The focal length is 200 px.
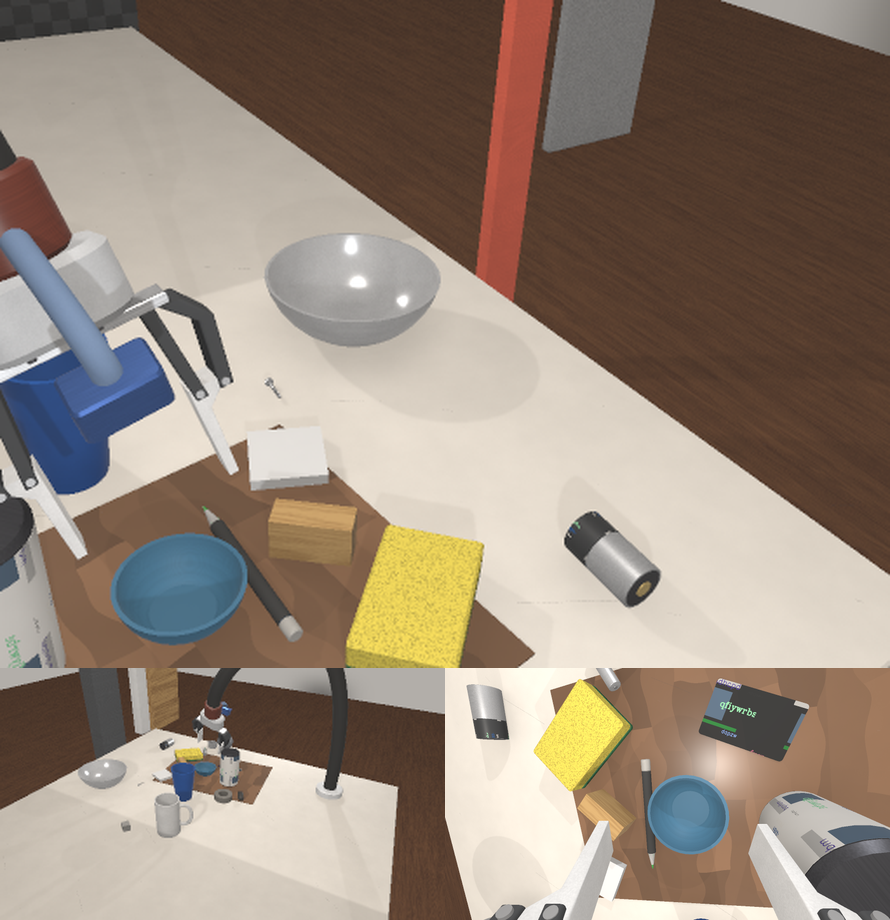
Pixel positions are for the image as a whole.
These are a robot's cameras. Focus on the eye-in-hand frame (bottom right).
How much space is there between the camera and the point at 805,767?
0.623 feet

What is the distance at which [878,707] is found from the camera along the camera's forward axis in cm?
16.8

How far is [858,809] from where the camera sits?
18.5cm

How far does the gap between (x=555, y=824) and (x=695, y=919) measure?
0.227 metres

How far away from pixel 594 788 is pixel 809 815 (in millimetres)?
224

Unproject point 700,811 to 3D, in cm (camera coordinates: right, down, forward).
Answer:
(3.6, 1.9, 22.0)

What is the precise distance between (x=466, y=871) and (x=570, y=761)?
332 millimetres

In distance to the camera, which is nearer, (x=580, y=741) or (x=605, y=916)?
(x=580, y=741)

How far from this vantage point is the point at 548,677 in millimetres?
244

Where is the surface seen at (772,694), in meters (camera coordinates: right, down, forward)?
(0.097, -0.091, 0.185)

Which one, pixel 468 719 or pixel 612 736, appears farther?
pixel 468 719

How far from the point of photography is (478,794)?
0.315m

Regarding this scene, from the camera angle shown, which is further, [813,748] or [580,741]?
[580,741]

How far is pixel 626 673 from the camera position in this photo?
8.54 inches

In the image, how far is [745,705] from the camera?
0.192 meters

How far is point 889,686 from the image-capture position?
0.537 feet

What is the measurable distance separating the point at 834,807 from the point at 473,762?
0.442 m
